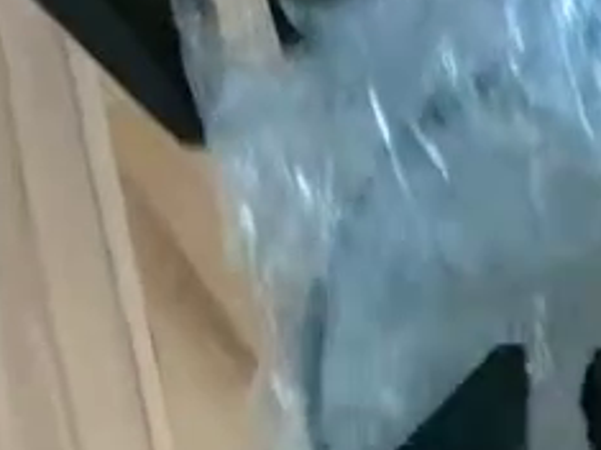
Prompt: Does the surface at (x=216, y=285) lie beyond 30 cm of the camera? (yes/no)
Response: no

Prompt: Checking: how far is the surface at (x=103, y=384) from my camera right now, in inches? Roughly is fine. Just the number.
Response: 8

